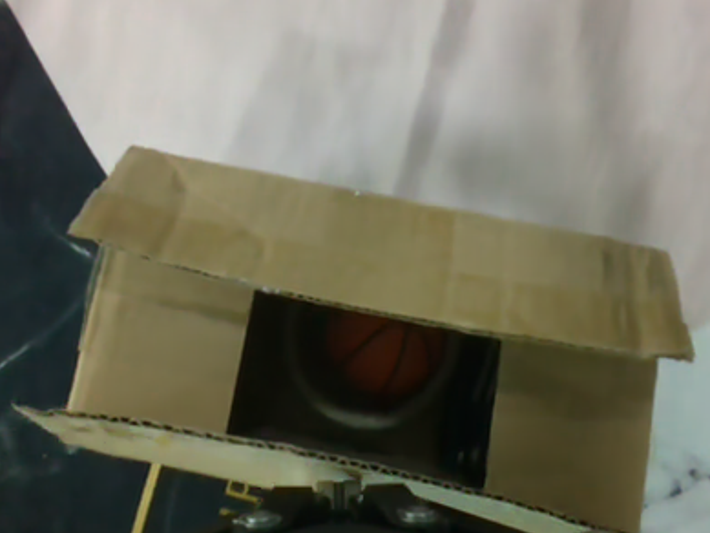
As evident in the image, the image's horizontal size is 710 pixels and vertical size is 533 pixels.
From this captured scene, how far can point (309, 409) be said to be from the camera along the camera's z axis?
1.242 ft

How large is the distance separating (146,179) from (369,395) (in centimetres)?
15.1

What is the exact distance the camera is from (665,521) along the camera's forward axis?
0.429 metres

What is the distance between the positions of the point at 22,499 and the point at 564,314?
12.32 inches

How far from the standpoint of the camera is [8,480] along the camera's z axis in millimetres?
438

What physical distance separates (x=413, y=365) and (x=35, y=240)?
217 millimetres

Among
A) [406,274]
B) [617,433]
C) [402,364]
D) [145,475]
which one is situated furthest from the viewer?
[145,475]

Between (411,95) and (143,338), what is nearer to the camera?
(143,338)

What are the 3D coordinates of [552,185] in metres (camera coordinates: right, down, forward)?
(0.105, -0.043, 0.439)

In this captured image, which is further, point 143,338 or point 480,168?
point 480,168

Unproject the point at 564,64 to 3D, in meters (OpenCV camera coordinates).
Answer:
(0.112, -0.108, 0.441)

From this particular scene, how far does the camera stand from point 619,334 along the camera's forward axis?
0.272 metres

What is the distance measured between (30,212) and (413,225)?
0.245 metres

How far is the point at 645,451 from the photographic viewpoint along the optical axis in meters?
0.304

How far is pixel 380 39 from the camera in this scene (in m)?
0.445

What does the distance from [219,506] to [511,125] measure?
25.5 cm

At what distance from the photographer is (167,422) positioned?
11.81 inches

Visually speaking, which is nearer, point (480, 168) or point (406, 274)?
point (406, 274)

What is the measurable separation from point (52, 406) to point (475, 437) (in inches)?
8.79

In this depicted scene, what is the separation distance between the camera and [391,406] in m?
0.385

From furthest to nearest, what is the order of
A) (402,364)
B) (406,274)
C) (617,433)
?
(402,364) > (617,433) > (406,274)

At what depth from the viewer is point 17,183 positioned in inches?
17.56

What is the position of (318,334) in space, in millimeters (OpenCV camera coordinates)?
(-17, 33, 391)
